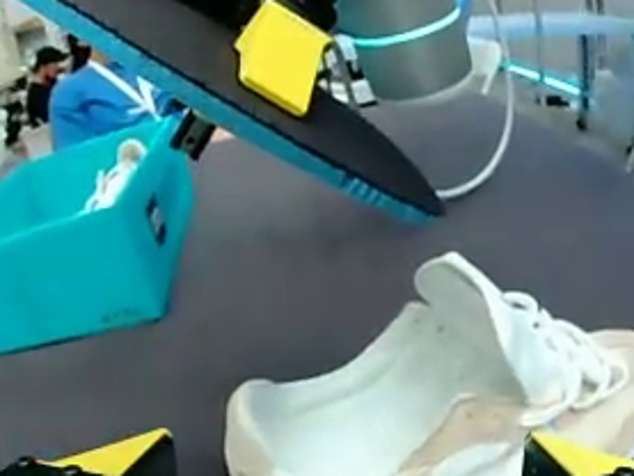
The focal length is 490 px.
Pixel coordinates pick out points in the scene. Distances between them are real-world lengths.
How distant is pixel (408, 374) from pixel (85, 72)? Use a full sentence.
The distance from pixel (85, 72) to pixel (408, 374) is 139.3 cm.

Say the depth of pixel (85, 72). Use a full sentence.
From the lens, pixel (85, 72) is about 128.4 cm away.

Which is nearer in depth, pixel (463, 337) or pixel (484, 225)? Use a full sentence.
Between pixel (463, 337) and pixel (484, 225), the one that comes first in depth is pixel (463, 337).

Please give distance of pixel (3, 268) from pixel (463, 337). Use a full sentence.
distance from pixel (3, 268) to pixel (463, 337) is roughly 46.4 cm

